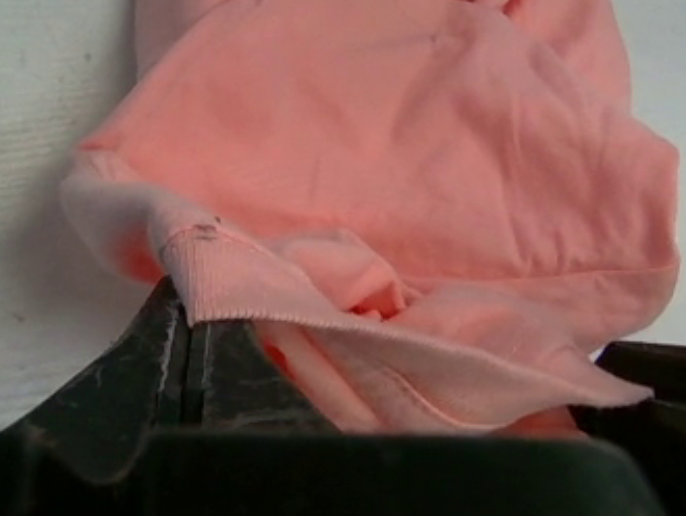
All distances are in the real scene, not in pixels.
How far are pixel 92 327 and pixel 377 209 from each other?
0.372 feet

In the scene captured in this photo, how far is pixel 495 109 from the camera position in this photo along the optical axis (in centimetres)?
31.1

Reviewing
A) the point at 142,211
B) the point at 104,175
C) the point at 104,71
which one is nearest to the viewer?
the point at 142,211

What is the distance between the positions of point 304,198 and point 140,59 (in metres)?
0.08

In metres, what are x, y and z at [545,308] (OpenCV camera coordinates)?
(0.068, 0.017, 0.292)

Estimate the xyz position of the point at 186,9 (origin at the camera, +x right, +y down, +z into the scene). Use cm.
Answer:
(-5.5, -8.7, 27.6)

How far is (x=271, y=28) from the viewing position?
0.29m

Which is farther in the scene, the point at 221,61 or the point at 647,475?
the point at 221,61

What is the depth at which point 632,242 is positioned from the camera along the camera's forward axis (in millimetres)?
302

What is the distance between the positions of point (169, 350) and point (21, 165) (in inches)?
8.08

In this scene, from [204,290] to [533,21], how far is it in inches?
10.60

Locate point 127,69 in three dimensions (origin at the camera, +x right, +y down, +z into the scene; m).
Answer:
(-0.083, -0.072, 0.303)

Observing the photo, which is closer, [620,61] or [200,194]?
[200,194]

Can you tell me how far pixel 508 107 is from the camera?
31.1 cm

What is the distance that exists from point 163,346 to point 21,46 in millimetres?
219

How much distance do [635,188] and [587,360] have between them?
0.214 feet

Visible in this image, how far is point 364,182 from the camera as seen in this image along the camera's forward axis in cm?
30.2

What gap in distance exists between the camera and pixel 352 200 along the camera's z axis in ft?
0.98

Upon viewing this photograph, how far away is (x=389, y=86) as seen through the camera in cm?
31.5

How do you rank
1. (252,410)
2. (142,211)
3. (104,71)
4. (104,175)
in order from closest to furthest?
1. (252,410)
2. (142,211)
3. (104,175)
4. (104,71)

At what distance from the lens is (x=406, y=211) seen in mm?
301

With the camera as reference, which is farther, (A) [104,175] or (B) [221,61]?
(B) [221,61]

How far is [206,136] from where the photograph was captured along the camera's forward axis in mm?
274
